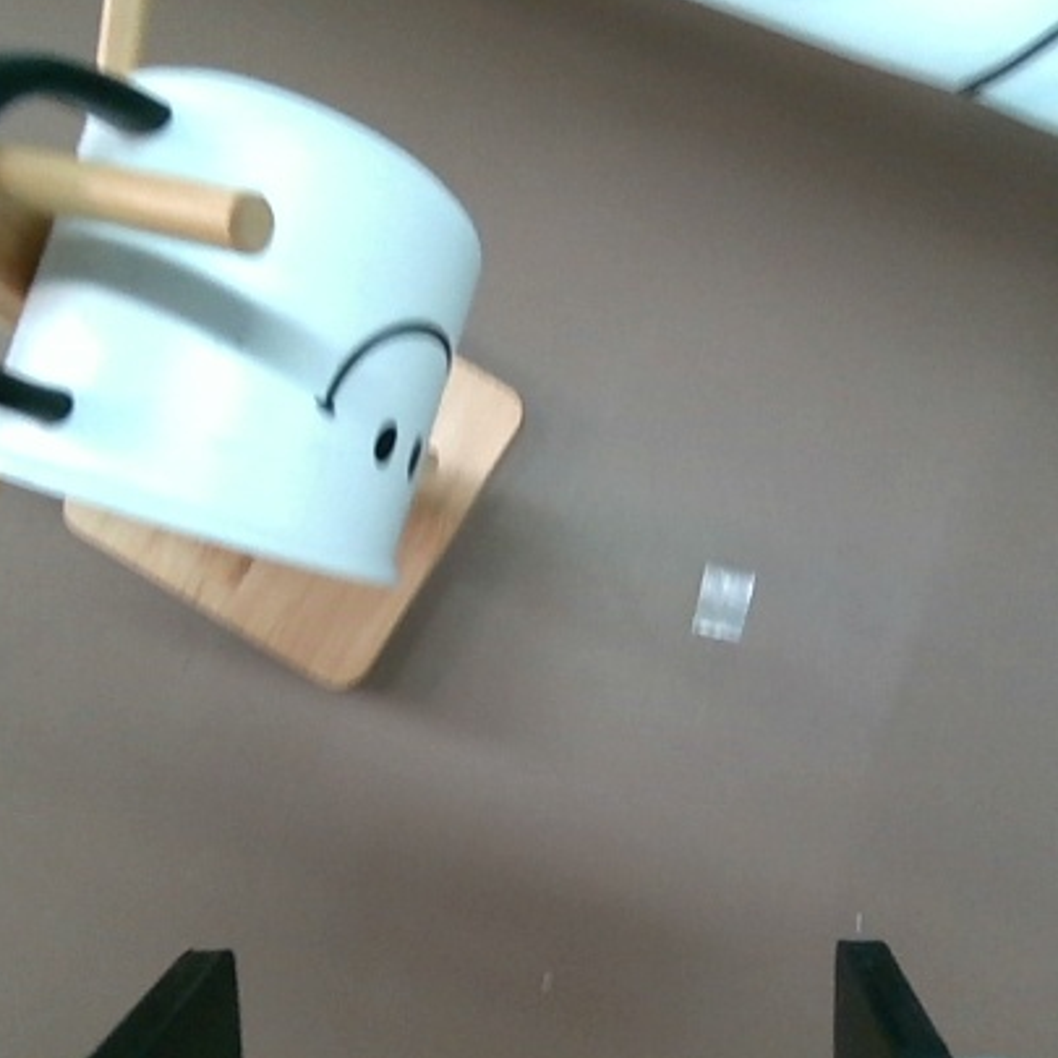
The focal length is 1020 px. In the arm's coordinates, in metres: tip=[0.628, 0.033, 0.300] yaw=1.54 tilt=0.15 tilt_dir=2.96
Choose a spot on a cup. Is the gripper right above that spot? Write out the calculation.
Cup: pixel (236, 369)
Spot straight below the gripper: (572, 757)
Error right in the image ≈ -0.057 m
Error up in the image ≈ 0.106 m
Image right, in the arm's axes = (cos(yaw), sin(yaw)) = (cos(1.54), sin(1.54)) = (0.031, 1.000)
Image up, in the arm's axes = (-sin(yaw), cos(yaw)) = (-1.000, 0.031)
Move = error right × image right + error up × image up = -0.057 × (0.031, 1.000) + 0.106 × (-1.000, 0.031) = (-0.108, -0.054) m
Target = tip + move = (0.628, 0.033) + (-0.108, -0.054) = (0.520, -0.021) m
Length of the move = √((-0.108)² + (-0.054)²) = 0.121 m
Lined up (within 0.02 m)? 0.121 ≥ 0.02, so no
